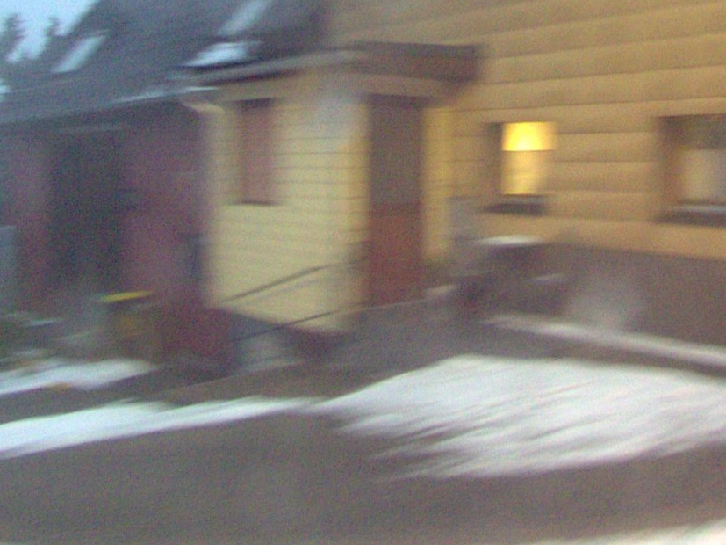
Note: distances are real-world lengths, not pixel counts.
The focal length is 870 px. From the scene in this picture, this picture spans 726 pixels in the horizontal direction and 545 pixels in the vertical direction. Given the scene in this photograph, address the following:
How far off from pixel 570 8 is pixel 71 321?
12723 millimetres

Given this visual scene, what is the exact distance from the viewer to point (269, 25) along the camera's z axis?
1082 cm

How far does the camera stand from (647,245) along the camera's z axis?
779 centimetres

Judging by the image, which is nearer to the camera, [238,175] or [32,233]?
[238,175]

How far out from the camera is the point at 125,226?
615 inches

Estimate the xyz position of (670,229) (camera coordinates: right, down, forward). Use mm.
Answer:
(2675, -363, 7625)

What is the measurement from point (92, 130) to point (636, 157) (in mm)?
11641

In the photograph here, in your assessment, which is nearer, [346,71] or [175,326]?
[346,71]

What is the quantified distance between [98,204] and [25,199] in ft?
11.1

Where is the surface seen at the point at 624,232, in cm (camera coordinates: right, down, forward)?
(238, -36, 795)

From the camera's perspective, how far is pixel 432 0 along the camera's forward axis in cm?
954

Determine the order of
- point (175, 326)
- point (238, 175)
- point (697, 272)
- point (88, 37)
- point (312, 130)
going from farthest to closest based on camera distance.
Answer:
point (88, 37)
point (175, 326)
point (238, 175)
point (312, 130)
point (697, 272)

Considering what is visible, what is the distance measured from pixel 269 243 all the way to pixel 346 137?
1646 millimetres

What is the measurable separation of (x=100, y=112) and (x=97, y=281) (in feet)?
11.5

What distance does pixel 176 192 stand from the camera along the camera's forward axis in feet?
45.7

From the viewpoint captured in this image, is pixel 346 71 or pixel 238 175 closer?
pixel 346 71

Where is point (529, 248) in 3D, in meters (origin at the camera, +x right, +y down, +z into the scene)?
(1.66, -0.24, 8.74)

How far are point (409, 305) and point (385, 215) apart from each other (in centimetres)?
94

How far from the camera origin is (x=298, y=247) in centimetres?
918

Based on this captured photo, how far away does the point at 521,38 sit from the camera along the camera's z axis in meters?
8.62

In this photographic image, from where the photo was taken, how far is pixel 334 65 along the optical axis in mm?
8172

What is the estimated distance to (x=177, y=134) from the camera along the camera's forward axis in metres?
13.8

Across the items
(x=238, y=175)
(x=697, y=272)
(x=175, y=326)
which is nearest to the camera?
(x=697, y=272)
